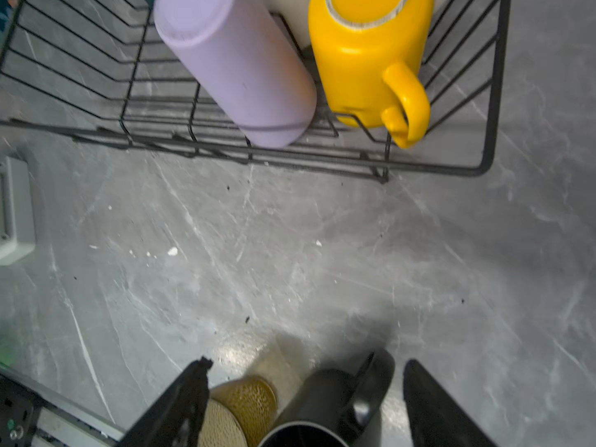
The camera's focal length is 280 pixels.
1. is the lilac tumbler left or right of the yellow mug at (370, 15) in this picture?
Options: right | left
left
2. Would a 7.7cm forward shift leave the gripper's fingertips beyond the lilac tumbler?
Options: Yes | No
No
